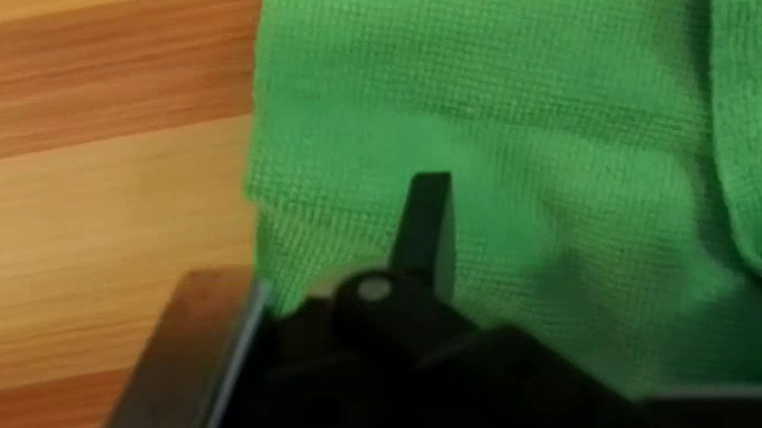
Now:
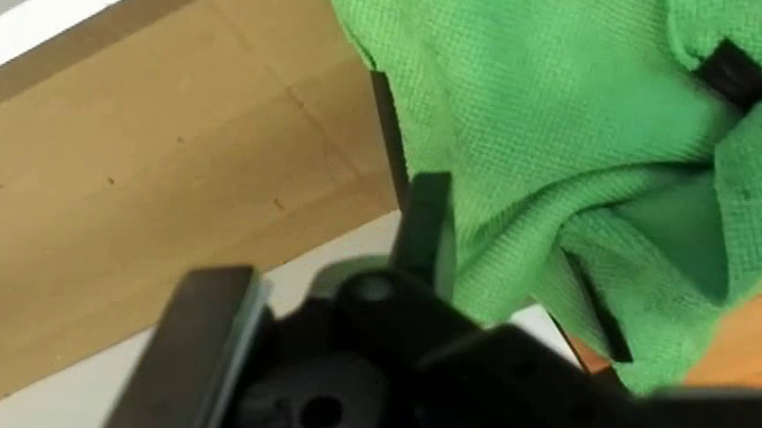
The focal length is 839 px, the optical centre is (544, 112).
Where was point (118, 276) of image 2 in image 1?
out of view
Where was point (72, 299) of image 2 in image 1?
out of view
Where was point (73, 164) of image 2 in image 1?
out of view
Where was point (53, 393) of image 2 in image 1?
out of view
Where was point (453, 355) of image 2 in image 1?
on the gripper
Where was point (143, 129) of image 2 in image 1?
out of view
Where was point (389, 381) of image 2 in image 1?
on the gripper
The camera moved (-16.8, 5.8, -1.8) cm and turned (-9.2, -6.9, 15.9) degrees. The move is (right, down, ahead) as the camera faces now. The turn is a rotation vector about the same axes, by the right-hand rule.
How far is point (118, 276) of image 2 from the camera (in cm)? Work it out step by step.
Same point in image 1: out of view, so can't triangulate
Depth ≈ 39.8 cm
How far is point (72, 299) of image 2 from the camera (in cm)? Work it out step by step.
Same point in image 1: out of view, so can't triangulate
Depth ≈ 40.6 cm
